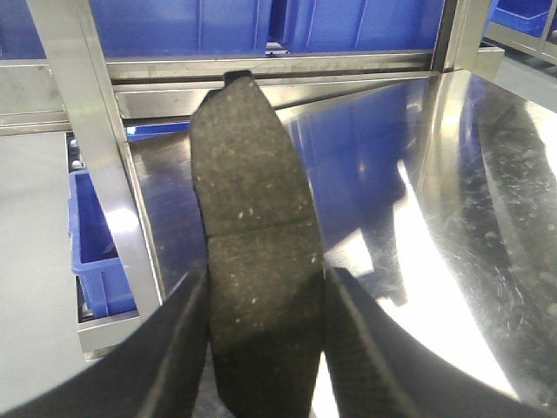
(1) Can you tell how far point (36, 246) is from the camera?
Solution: The camera is 158.8 cm from point (36, 246).
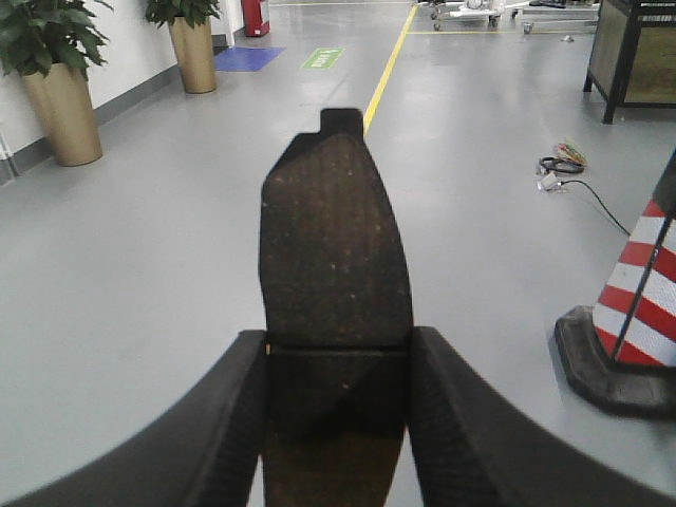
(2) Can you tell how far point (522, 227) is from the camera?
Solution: The camera is 205.0 cm from point (522, 227).
